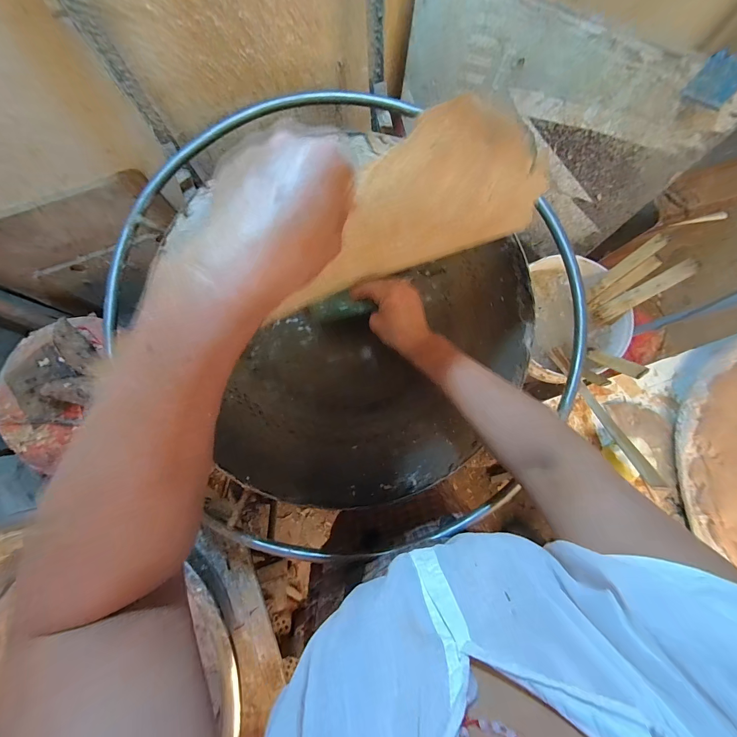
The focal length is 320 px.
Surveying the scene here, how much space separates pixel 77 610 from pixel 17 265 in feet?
3.517

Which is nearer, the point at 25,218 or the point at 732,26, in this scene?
the point at 25,218

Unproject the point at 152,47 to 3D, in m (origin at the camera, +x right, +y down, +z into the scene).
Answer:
(-0.365, -0.543, 0.537)

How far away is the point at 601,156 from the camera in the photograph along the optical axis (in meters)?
0.664

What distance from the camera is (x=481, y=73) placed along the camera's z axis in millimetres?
632

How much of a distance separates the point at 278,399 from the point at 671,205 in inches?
42.68

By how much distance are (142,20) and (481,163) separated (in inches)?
25.23

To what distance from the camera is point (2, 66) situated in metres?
0.489

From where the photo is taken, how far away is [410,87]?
27.55 inches

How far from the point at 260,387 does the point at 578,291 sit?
1.875ft

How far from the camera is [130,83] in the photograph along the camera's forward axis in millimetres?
520

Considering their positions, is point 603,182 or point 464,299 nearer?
point 464,299

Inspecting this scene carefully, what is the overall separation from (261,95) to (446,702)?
0.948 metres

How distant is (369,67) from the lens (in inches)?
24.20

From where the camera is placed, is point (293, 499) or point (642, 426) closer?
point (293, 499)

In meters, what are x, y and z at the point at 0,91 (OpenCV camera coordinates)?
(-0.597, -0.451, 0.515)

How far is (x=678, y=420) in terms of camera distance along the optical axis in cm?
66.6

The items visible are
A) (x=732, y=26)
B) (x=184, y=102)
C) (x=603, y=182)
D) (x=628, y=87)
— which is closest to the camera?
(x=628, y=87)

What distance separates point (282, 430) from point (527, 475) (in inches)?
13.82

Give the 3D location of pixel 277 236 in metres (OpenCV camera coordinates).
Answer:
(-0.044, -0.064, 0.155)

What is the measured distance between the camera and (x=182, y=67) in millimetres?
574

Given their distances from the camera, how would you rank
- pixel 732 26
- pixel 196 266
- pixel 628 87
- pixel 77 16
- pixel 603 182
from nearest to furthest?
pixel 196 266 → pixel 77 16 → pixel 628 87 → pixel 603 182 → pixel 732 26

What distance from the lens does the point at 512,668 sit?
0.200 meters
